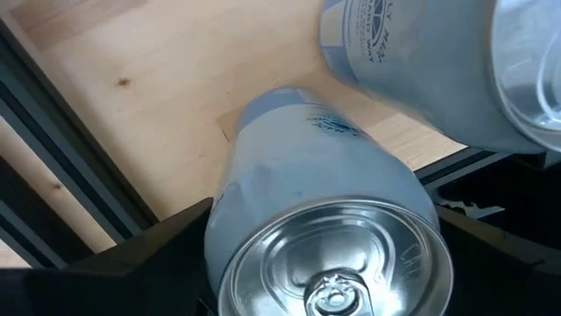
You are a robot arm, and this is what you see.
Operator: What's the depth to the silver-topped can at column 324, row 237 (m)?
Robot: The estimated depth of the silver-topped can at column 324, row 237 from the camera is 0.066 meters.
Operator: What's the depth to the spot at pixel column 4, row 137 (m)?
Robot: The estimated depth of the spot at pixel column 4, row 137 from the camera is 0.174 meters.
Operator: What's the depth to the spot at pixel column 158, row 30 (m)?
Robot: The estimated depth of the spot at pixel column 158, row 30 from the camera is 0.157 meters.
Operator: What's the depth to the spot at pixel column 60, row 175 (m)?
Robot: The estimated depth of the spot at pixel column 60, row 175 from the camera is 0.169 meters.
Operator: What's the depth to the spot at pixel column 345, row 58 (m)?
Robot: The estimated depth of the spot at pixel column 345, row 58 from the camera is 0.113 meters.
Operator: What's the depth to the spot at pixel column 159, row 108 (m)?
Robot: The estimated depth of the spot at pixel column 159, row 108 from the camera is 0.175 meters.
